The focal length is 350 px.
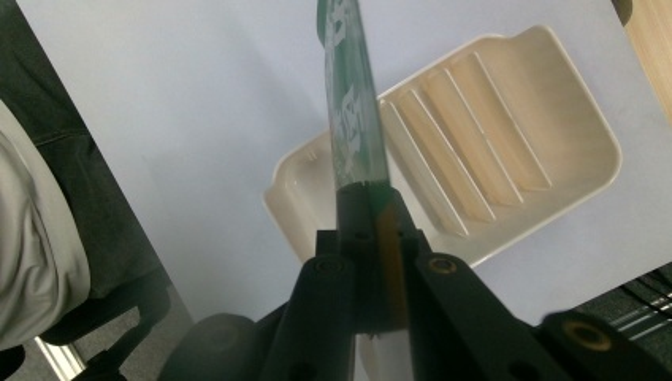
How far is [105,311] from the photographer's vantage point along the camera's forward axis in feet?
1.893

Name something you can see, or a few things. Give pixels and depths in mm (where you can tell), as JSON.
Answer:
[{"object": "packet", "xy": [354, 119]}, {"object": "tray", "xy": [493, 134], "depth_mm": 306}]

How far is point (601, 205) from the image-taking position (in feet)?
1.079

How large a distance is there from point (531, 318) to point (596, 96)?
0.223 meters

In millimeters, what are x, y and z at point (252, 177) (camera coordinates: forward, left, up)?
(342, 82, 13)

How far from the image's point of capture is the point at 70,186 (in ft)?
1.547

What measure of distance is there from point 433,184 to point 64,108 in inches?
20.28

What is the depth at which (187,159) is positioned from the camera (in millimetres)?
344

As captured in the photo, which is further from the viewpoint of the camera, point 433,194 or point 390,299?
point 433,194

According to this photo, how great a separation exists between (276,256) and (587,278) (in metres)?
0.308

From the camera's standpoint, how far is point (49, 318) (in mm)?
477

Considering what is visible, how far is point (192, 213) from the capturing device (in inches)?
13.74

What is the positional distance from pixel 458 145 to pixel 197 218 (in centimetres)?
26.5

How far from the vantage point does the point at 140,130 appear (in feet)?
1.131

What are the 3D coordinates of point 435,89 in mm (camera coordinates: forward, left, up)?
(307, -89, 90)

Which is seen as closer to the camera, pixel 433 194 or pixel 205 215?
pixel 433 194

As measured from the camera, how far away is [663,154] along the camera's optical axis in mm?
323

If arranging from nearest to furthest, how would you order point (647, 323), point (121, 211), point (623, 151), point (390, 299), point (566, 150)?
point (390, 299)
point (566, 150)
point (623, 151)
point (121, 211)
point (647, 323)
